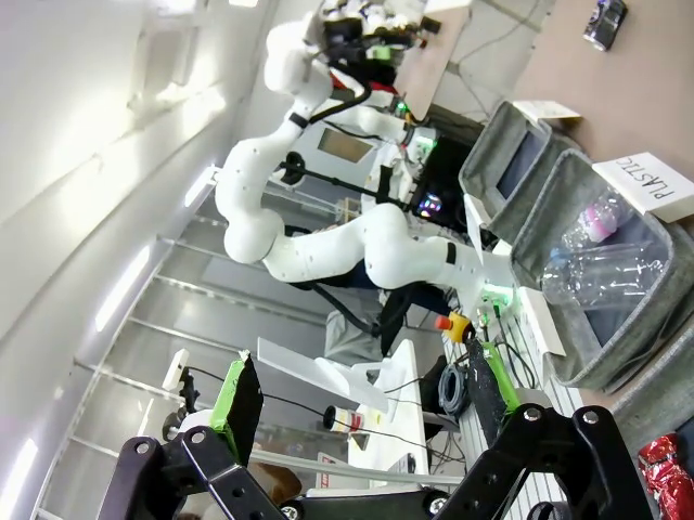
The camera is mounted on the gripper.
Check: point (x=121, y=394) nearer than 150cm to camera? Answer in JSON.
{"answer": false}

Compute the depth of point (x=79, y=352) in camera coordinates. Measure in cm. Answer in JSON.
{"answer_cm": 242.0}

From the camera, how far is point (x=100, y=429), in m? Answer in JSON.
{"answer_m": 2.155}

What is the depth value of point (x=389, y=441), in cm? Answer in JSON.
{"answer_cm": 109.6}

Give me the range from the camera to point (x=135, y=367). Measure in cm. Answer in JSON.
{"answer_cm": 261.1}

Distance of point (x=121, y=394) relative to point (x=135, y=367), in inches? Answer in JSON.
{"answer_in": 10.1}

